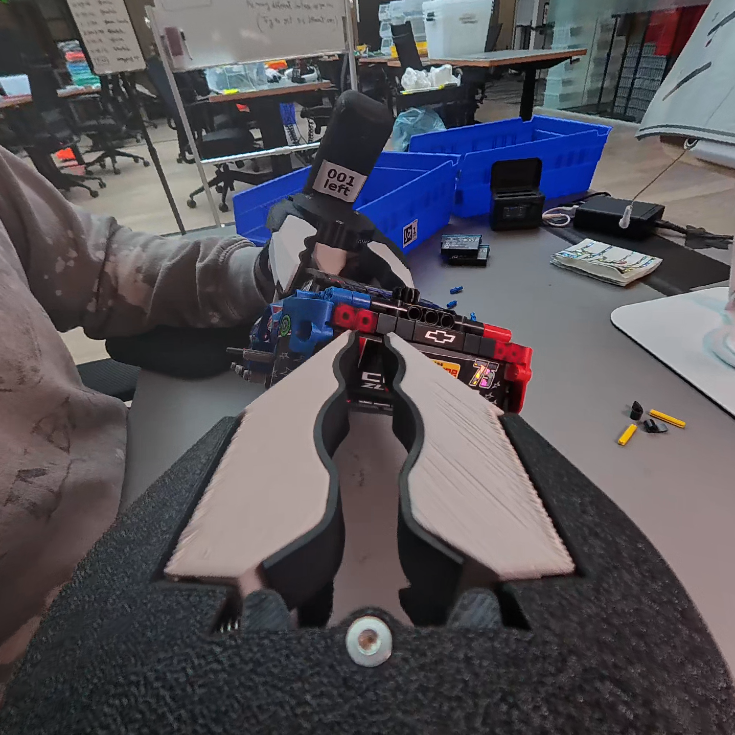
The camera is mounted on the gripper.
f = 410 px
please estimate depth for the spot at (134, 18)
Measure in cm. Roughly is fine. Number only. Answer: 459
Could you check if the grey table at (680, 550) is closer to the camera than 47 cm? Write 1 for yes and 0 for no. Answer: 1
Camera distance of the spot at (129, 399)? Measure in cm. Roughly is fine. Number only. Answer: 47
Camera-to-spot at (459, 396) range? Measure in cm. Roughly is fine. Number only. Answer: 10
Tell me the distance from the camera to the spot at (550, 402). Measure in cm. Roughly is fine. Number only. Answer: 35
